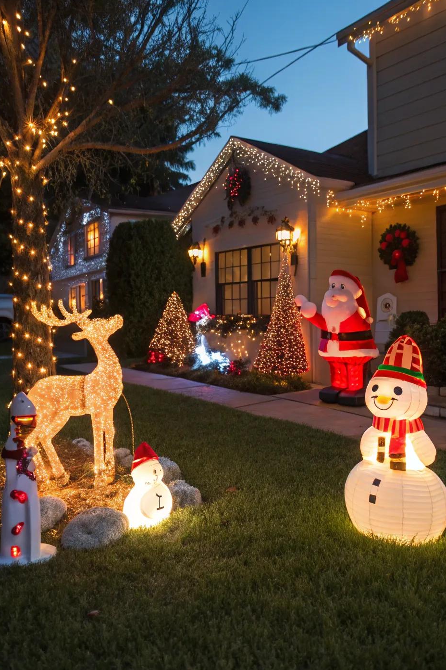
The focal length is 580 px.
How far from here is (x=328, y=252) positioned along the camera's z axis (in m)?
9.88

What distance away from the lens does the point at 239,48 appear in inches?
246

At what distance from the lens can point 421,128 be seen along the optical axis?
9.36 m

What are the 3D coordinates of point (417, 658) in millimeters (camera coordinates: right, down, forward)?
(799, 1326, 2404)

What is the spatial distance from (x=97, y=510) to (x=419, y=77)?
28.3ft

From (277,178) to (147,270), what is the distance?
5.23 meters

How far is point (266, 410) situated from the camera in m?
7.92

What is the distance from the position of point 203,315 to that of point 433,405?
6.31 metres

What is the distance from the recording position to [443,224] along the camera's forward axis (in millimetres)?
8935

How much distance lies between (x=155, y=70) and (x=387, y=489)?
16.7 ft

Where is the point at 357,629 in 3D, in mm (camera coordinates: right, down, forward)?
(600, 1311, 2610)

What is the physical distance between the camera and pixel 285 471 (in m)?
5.02

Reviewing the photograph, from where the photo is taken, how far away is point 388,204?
31.8ft

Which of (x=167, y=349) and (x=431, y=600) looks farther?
(x=167, y=349)

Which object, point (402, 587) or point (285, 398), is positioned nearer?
point (402, 587)

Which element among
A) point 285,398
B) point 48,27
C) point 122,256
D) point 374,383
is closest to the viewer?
point 374,383

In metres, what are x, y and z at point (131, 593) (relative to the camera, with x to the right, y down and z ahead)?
(-0.47, 1.33, 3.02)

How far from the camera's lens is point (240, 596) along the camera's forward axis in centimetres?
294

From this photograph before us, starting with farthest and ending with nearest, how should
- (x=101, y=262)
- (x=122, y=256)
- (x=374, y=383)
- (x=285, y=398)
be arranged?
(x=101, y=262)
(x=122, y=256)
(x=285, y=398)
(x=374, y=383)

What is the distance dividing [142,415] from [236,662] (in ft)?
17.4

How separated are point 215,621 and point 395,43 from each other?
32.3 feet

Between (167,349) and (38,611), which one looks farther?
(167,349)

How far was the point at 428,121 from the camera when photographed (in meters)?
9.24
